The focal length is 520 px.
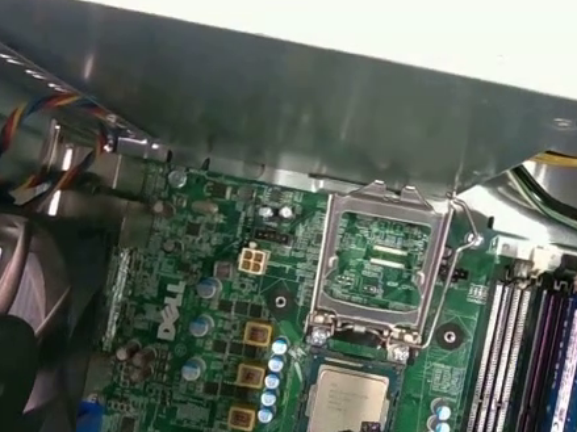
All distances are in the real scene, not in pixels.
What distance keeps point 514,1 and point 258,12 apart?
4.3 cm

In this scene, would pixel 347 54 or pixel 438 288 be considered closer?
pixel 347 54

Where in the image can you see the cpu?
[345, 402]

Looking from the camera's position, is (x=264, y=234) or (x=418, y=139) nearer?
(x=418, y=139)

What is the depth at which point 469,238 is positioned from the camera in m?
0.22

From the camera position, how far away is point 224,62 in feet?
0.36

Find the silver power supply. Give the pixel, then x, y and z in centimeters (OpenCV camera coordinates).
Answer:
(304, 34), at (0.3, -3.0, 9.0)

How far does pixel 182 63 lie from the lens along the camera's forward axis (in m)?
0.12

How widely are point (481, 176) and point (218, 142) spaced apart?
101mm

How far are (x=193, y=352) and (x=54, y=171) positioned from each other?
3.67 inches

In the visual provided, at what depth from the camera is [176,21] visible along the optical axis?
0.09m

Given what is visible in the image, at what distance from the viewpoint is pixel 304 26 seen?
90mm

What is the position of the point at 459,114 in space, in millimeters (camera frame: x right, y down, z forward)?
(36, -21, 107)

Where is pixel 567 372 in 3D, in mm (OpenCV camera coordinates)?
(110, 62, 194)

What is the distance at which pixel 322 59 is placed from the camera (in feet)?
0.31

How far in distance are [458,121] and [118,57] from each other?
0.08 m

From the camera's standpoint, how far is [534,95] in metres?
0.09

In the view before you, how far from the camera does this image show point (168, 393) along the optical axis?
22.8cm

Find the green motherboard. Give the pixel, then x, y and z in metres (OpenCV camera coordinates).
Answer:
[199, 323], at (-0.038, 0.046, 0.223)

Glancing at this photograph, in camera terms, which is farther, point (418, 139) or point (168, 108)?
point (168, 108)
